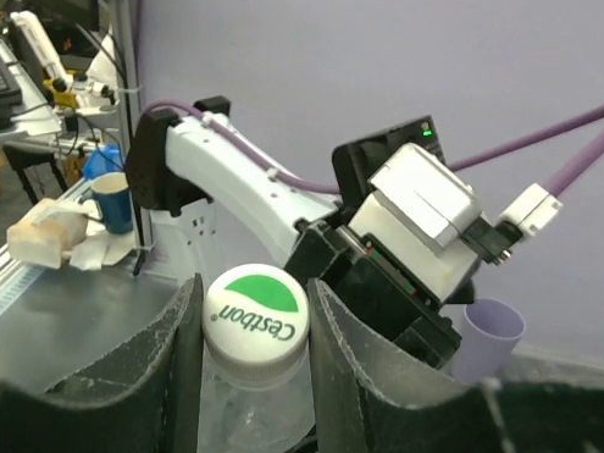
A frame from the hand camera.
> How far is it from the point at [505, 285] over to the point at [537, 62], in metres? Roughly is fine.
0.38 m
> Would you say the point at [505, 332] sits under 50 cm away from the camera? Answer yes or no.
no
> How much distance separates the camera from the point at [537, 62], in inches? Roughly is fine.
26 in
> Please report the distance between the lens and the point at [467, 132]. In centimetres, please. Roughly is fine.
72 cm
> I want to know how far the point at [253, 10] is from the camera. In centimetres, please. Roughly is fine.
68 cm
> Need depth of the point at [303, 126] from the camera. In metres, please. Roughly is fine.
0.76 m
